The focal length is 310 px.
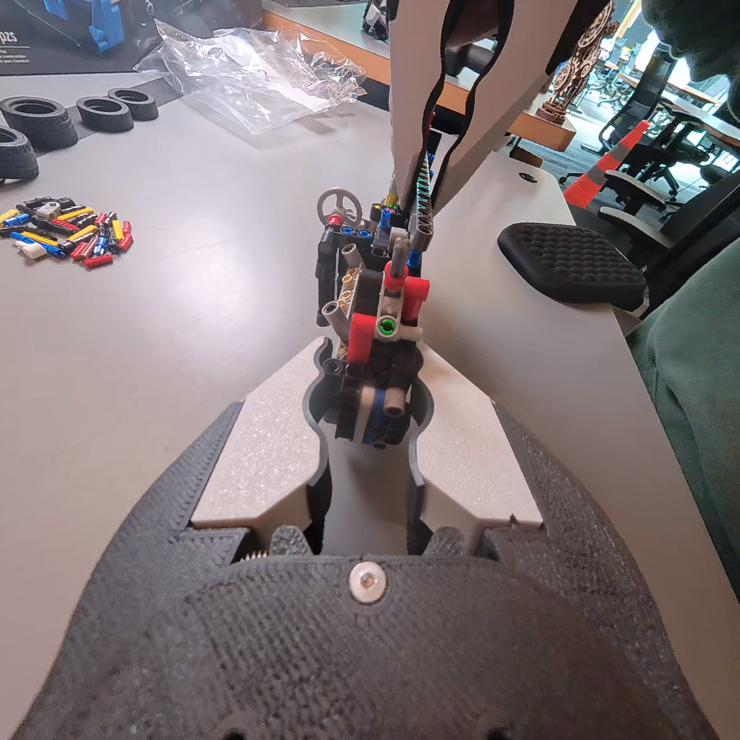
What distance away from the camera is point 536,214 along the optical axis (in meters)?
0.455

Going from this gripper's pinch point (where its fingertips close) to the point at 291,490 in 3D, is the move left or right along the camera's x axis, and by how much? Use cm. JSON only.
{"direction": "left", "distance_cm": 1.7}

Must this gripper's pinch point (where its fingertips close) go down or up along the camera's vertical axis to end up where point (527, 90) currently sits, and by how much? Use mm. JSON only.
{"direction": "up", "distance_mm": 95}

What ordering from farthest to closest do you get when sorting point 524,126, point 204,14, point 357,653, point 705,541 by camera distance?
1. point 524,126
2. point 204,14
3. point 705,541
4. point 357,653

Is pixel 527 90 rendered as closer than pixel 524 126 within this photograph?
Yes

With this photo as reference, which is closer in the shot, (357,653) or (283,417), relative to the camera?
(357,653)

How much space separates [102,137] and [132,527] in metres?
0.412

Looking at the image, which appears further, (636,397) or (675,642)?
(636,397)

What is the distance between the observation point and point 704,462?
0.726 ft

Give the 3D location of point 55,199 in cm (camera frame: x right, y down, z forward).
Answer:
(-24.1, -13.1, 23.8)

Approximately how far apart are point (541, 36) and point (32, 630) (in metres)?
0.283

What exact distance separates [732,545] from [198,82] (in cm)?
65.1

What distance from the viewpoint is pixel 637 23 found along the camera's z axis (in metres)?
3.858

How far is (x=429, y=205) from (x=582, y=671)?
14.6 centimetres

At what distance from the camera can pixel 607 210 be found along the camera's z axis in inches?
34.84

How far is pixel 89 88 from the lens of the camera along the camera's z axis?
0.350 metres

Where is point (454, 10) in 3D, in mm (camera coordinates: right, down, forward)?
(32, -138, 119)

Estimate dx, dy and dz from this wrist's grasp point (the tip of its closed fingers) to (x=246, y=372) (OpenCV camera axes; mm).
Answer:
(-77, 16, 39)

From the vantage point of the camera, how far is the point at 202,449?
0.257ft

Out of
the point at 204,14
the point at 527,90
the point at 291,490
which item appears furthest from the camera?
the point at 204,14

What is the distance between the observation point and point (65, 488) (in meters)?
0.137

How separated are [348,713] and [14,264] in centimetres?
29.3

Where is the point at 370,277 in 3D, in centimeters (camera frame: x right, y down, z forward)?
(0.0, -3.2, 10.6)

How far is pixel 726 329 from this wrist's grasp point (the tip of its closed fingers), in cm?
29.1

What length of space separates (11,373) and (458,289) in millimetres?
314

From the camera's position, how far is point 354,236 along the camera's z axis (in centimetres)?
14.3

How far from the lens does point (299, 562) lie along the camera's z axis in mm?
53
